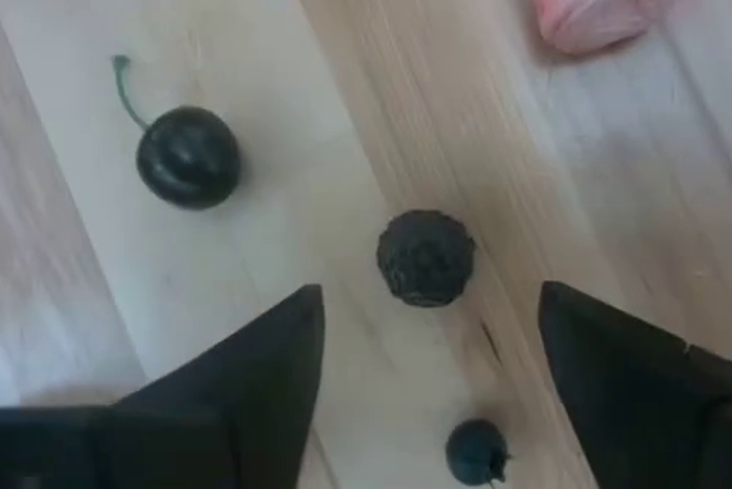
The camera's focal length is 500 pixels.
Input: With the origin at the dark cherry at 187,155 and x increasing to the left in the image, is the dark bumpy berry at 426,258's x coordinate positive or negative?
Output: negative
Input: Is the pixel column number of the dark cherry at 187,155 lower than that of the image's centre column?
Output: yes
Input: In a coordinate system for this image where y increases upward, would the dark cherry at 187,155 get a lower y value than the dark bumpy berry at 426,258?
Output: no
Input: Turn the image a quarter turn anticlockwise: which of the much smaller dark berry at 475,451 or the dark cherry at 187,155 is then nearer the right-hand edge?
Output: the much smaller dark berry
